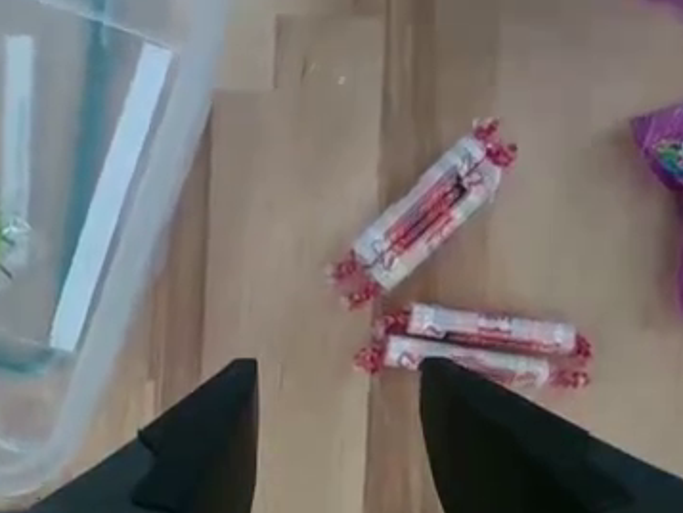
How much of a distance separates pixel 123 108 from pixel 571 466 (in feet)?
0.75

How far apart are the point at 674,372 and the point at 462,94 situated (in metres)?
0.14

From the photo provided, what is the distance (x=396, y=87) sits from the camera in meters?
0.25

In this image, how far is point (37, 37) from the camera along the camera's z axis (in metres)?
0.25

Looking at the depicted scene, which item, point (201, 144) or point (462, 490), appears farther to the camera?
point (201, 144)

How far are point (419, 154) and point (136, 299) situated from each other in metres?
0.13

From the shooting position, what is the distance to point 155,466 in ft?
0.21

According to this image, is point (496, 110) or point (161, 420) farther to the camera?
point (496, 110)

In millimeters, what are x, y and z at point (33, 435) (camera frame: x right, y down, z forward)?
(-128, 75, 244)

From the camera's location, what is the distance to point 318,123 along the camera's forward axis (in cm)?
25.1

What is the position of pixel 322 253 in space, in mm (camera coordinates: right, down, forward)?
(-8, -1, 249)

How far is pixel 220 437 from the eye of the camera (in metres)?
0.07

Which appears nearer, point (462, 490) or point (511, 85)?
point (462, 490)

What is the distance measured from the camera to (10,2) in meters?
0.25

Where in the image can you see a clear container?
(123, 146)

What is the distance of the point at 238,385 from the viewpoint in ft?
0.29

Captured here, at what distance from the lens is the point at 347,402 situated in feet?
0.81

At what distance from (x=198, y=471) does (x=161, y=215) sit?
19.9cm
